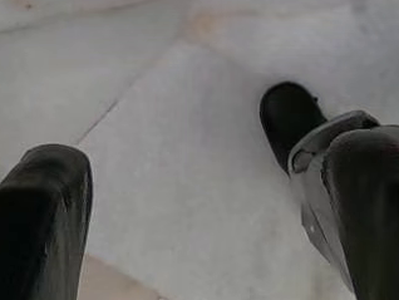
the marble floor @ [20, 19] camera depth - 619 millimetres
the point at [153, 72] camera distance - 624 millimetres
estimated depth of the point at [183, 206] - 650 millimetres
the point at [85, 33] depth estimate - 619 millimetres
